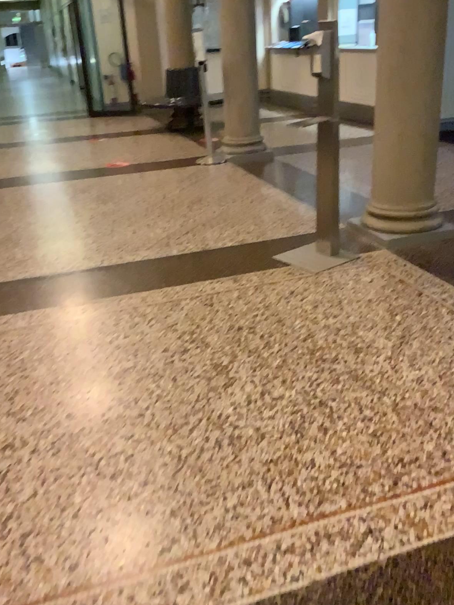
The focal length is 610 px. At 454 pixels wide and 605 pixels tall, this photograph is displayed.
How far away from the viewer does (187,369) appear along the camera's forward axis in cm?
267

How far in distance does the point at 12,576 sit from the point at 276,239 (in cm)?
283

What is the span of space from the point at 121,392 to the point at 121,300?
3.30 ft

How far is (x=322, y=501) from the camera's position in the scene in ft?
6.12

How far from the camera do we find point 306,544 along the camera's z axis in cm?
172

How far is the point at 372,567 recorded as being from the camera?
1634 mm

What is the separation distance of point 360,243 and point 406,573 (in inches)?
103

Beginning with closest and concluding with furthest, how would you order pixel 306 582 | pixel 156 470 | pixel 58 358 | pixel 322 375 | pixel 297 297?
pixel 306 582, pixel 156 470, pixel 322 375, pixel 58 358, pixel 297 297

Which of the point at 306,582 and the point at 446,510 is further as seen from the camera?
the point at 446,510

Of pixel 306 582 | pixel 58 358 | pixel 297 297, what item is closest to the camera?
pixel 306 582

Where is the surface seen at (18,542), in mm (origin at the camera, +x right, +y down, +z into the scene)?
(-608, 697, 1804)

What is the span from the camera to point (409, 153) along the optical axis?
376cm

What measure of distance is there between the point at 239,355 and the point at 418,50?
215 centimetres

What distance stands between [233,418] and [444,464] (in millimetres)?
751

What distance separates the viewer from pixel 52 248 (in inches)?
170

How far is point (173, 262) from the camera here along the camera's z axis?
3882mm

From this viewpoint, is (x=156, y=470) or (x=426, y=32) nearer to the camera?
(x=156, y=470)

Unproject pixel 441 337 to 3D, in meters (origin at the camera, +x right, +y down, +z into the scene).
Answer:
(0.98, 0.16, 2.80)

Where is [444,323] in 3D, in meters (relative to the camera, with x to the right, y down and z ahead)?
(1.04, 0.10, 2.93)

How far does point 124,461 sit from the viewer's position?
2.11 meters

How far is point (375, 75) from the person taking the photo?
3.69 metres

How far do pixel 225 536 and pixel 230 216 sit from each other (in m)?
3.18
